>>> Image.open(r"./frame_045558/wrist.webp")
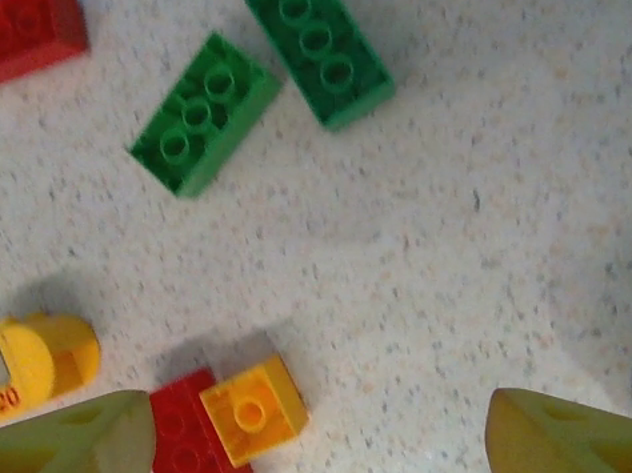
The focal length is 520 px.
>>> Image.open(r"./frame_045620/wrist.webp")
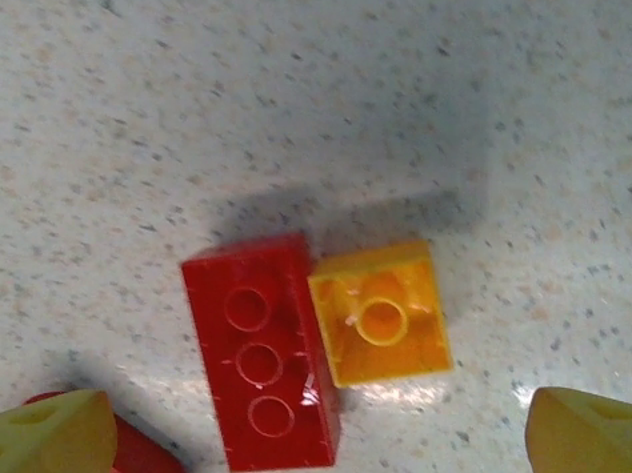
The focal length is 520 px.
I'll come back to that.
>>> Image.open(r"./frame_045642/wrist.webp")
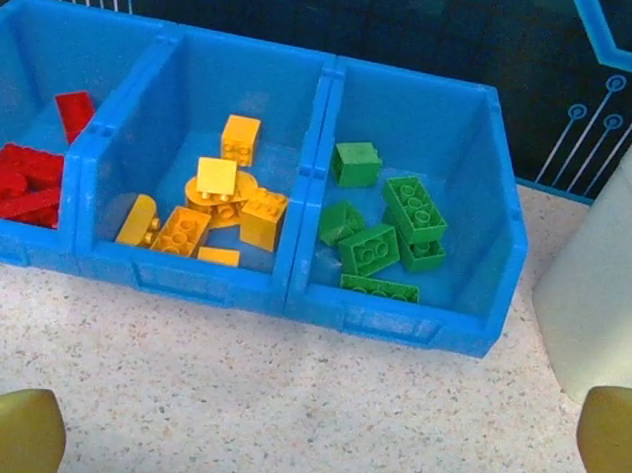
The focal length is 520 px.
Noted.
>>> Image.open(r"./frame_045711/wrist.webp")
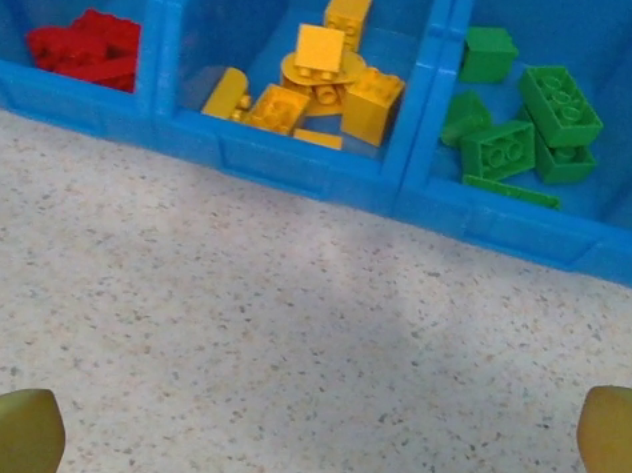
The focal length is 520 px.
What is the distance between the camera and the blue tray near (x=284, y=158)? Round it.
12 inches
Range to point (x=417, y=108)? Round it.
11 inches
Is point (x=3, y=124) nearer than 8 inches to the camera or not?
No
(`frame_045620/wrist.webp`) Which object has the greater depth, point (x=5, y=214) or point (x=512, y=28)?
Point (x=5, y=214)
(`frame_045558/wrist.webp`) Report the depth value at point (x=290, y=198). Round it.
9 inches
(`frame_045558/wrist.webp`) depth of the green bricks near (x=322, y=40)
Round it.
8 inches
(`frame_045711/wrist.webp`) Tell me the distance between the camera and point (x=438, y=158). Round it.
15 inches
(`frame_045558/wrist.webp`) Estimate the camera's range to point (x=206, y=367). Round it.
9 inches
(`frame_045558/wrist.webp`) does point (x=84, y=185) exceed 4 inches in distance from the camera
Yes
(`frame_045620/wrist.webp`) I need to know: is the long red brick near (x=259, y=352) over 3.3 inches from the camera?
Yes
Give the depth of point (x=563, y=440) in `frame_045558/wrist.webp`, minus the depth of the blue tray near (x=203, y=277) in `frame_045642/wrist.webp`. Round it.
-12 inches
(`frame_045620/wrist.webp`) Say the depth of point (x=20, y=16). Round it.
6 inches
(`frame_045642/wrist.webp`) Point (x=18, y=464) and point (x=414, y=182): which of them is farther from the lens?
Point (x=414, y=182)
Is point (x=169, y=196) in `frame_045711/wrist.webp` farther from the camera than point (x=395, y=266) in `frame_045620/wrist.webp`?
Yes
